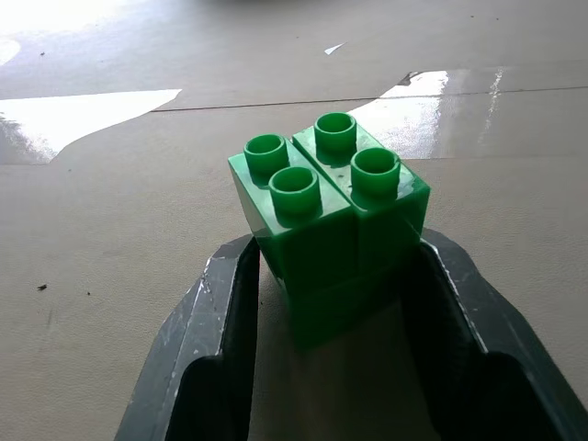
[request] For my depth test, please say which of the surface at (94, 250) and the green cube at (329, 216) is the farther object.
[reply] The surface at (94, 250)
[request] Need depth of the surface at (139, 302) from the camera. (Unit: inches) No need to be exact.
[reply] 4 inches
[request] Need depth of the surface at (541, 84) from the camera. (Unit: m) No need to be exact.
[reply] 0.17 metres
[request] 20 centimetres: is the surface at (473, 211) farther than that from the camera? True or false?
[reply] False
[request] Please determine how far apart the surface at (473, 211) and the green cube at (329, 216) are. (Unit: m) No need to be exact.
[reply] 0.07 metres
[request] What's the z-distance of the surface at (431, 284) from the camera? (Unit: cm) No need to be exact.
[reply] 8 centimetres
